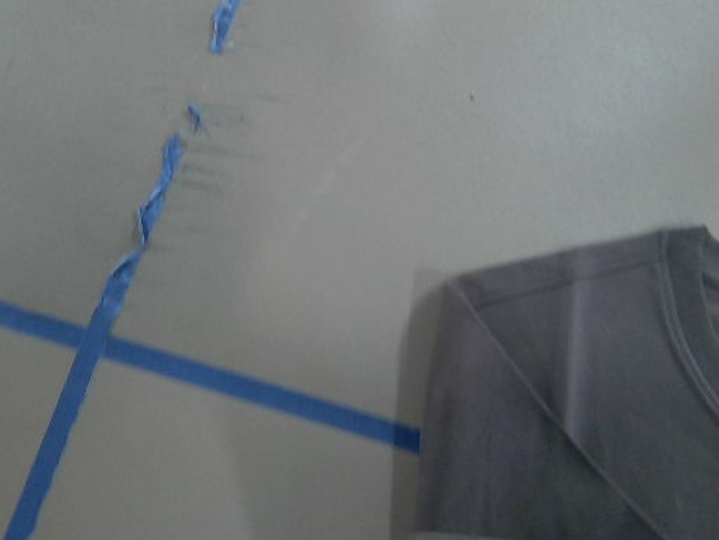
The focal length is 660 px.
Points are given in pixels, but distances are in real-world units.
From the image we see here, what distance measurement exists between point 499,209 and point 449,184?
2.7 centimetres

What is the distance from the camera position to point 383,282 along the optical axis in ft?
0.980

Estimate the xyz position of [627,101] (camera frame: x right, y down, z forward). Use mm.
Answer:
(139, -87, 345)

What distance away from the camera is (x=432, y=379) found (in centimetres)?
29.1

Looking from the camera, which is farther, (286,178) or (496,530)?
(286,178)

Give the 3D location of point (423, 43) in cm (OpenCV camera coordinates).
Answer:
(3.2, -11.4, 33.4)

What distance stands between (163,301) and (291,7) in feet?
0.522

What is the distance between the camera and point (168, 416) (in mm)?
269

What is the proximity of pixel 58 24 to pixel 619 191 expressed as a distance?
28.2 centimetres

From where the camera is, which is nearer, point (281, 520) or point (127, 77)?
point (281, 520)

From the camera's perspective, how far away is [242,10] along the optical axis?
0.321 meters

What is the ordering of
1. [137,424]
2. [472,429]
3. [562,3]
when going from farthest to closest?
[562,3], [472,429], [137,424]

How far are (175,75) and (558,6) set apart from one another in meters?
0.203

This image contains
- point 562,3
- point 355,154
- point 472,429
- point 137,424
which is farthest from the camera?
point 562,3

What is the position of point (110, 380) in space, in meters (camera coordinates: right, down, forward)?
(-0.103, 0.046, 0.268)

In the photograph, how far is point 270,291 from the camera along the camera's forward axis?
0.289 meters

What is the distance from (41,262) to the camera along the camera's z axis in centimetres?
27.5

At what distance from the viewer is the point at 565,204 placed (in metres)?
0.324

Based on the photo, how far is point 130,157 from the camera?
11.55 inches

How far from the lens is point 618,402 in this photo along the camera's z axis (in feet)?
0.993

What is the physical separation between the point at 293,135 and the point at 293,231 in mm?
47

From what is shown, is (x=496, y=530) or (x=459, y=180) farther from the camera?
(x=459, y=180)

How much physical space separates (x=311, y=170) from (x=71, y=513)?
17.7 cm
